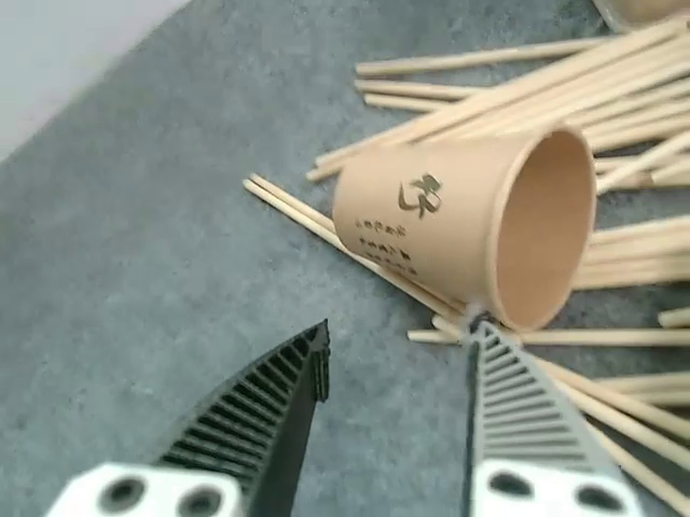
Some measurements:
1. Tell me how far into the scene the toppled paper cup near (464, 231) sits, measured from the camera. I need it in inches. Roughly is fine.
~6 inches.
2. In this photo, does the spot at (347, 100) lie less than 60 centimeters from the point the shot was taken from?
Yes.
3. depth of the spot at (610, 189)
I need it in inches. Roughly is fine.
~8 inches.
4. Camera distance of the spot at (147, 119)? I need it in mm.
~402 millimeters.
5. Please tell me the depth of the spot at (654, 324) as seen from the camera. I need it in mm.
~186 millimeters.
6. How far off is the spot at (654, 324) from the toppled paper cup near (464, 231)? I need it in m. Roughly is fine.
~0.09 meters.
